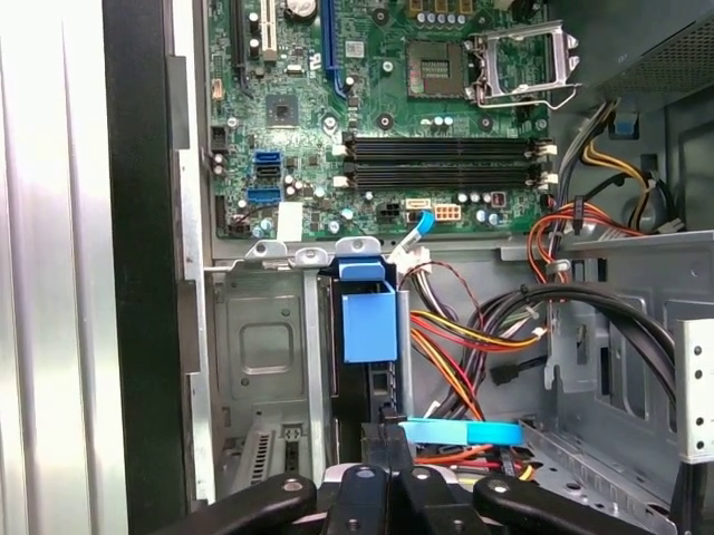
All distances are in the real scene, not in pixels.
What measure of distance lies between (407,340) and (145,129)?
0.123m

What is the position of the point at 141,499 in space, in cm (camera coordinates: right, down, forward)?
(-7.0, 7.3, 14.1)

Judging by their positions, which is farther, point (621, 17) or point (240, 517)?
point (621, 17)

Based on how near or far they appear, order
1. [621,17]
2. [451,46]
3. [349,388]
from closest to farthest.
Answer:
[349,388] < [621,17] < [451,46]

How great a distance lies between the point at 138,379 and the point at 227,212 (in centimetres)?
17.1

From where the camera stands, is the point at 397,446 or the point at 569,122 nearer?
the point at 397,446

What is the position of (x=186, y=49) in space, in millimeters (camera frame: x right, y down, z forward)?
(-58, -76, 149)

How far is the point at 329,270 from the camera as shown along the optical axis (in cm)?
16.8

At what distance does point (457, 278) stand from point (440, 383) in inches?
3.15

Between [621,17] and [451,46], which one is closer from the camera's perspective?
[621,17]

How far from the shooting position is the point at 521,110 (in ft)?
1.055

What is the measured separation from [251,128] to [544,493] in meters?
0.269

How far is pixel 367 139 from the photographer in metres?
0.301

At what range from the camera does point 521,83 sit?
1.052 ft

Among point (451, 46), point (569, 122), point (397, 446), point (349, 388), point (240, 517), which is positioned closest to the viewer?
point (240, 517)

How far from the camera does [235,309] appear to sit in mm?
310

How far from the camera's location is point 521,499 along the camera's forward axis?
102 millimetres

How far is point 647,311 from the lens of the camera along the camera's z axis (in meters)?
0.241

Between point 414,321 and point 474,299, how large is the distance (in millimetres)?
78

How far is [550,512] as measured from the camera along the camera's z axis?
0.097 meters

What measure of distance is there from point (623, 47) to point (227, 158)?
0.255m

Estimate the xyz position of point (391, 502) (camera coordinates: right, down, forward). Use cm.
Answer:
(0.9, 6.2, 11.8)

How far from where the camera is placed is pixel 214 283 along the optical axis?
0.307 metres
